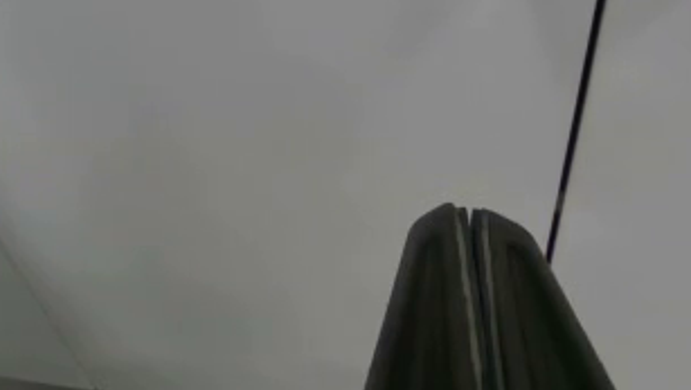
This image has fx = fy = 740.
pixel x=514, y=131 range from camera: 35.9 cm.
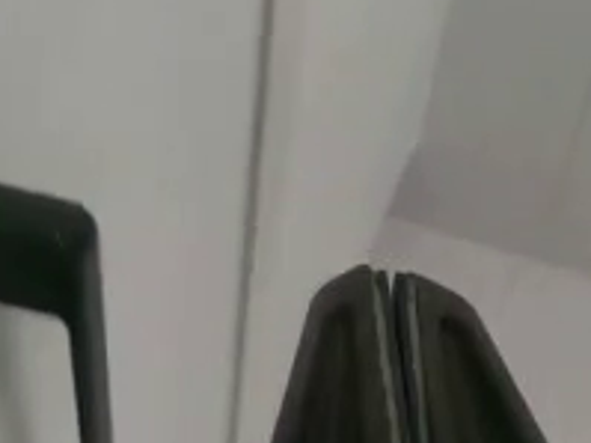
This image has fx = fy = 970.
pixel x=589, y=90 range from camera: 103.8 cm.
